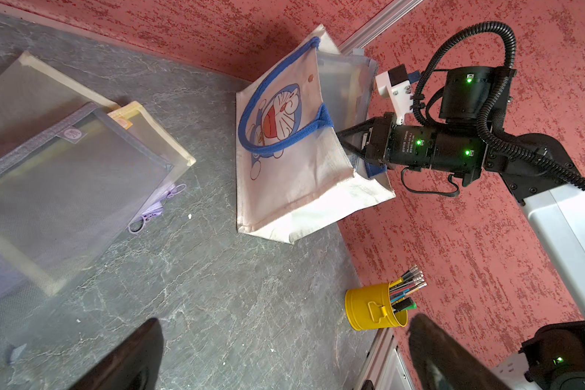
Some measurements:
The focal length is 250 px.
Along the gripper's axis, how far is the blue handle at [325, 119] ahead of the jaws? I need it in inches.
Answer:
That'd be 11 inches.
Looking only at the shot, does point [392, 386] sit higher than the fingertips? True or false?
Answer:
False.
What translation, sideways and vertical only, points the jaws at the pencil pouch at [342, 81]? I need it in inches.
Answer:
I'd say 4 inches right and 2 inches up.
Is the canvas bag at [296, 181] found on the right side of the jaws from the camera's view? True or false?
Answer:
true
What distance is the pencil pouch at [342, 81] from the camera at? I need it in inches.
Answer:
Depth: 18 inches.
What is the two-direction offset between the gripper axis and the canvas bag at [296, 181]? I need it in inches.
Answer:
Move the gripper 1 inch right and 3 inches down.
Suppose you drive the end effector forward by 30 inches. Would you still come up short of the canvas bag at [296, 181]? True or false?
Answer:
false
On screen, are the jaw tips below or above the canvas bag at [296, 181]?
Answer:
The jaw tips appear below the canvas bag at [296, 181] in the photo.
